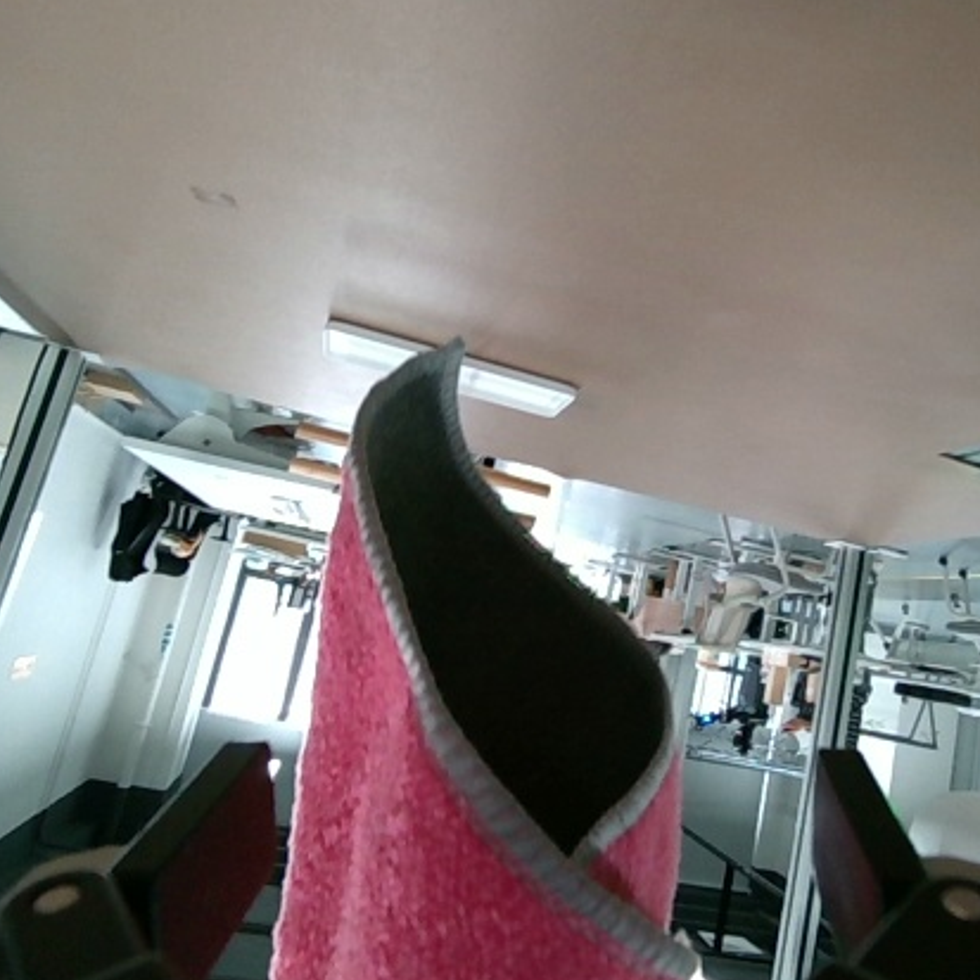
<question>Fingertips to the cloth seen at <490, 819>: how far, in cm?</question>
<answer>Approx. 1.6 cm.</answer>
